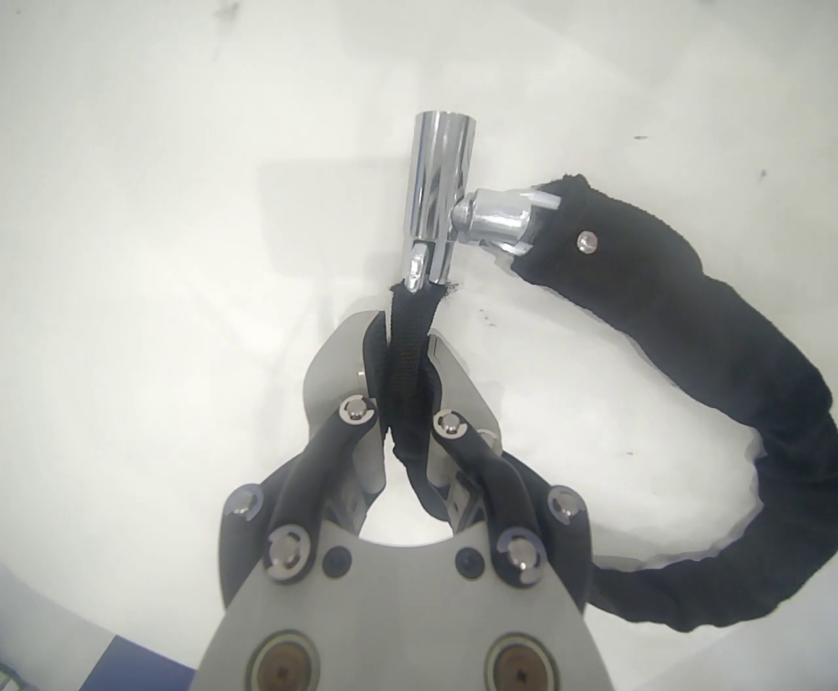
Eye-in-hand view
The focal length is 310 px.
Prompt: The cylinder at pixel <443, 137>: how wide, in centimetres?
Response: approx. 1.6cm

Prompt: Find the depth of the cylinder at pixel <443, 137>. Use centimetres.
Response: approx. 8.7cm

